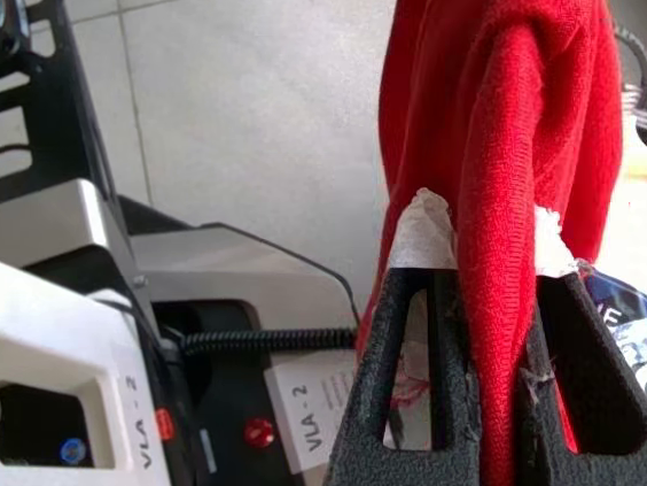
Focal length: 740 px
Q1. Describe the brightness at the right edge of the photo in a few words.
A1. Very bright, partly overexposed

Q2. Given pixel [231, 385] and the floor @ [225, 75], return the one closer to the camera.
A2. pixel [231, 385]

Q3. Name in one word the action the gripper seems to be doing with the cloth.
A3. Holding

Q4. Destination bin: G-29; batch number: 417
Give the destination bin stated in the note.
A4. G-29

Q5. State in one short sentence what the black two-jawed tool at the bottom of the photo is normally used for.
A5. It is used for grasping and holding objects.

